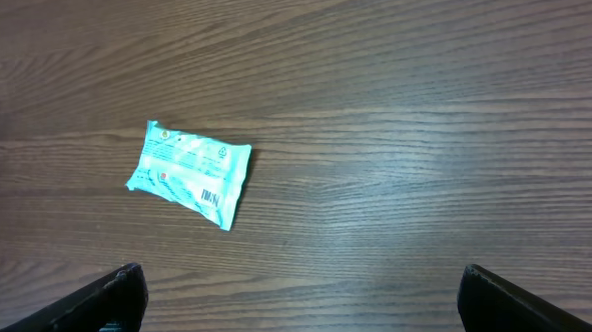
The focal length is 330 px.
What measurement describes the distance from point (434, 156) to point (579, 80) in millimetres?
131

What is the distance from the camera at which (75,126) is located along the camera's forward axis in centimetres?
42.6

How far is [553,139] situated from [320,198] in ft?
0.670

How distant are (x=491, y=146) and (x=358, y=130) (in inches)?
4.58

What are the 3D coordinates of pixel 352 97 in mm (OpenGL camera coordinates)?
(56, 68, -321)

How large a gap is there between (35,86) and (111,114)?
0.505 feet

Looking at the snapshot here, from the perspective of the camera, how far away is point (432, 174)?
0.288m

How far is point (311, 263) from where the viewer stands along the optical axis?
1.012ft

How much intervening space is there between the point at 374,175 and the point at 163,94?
0.870 ft

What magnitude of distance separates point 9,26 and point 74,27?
0.135 metres

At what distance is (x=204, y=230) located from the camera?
0.347 meters

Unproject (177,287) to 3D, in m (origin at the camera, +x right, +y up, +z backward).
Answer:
(-0.125, -0.129, -0.346)

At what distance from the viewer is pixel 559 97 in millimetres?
267

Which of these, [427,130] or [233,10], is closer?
[427,130]

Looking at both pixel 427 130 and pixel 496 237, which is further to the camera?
pixel 427 130

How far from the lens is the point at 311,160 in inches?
12.74

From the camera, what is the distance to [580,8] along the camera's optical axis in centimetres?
27.2

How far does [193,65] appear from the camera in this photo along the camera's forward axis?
384 mm

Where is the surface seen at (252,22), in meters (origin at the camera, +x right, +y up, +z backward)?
(-0.049, 0.164, -0.368)

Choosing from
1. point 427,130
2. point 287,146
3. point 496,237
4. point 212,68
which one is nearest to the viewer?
point 496,237

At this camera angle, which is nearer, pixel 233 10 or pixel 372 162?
pixel 372 162

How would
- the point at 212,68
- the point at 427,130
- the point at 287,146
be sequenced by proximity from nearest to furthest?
the point at 427,130 → the point at 287,146 → the point at 212,68

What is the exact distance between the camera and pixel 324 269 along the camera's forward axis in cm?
30.4
